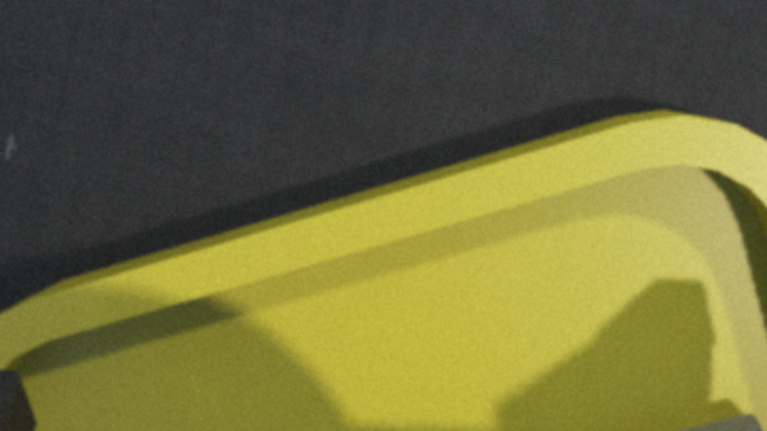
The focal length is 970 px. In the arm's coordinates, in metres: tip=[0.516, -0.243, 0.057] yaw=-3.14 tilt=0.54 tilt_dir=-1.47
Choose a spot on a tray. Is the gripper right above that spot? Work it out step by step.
Tray: pixel (436, 413)
Going straight down, the gripper lands at: (429, 330)
Error right in the picture ~ 0.001 m
Error up in the picture ~ -0.011 m
Picture right, in the arm's axes = (cos(yaw), sin(yaw)) = (cos(-3.14), sin(-3.14)) = (-1.000, -0.002)
Picture up, in the arm's axes = (-sin(yaw), cos(yaw)) = (0.002, -1.000)
Move = error right * picture right + error up * picture up = 0.001 * (-1.000, -0.002) + (-0.011) * (0.002, -1.000) = (-0.001, 0.011) m
Target = tip + move = (0.516, -0.243) + (-0.001, 0.011) = (0.515, -0.232) m
Distance to move = sqrt((-0.001)**2 + 0.011**2) = 0.011 m
Lined up (within 0.02 m)? 0.011 < 0.02, so yes
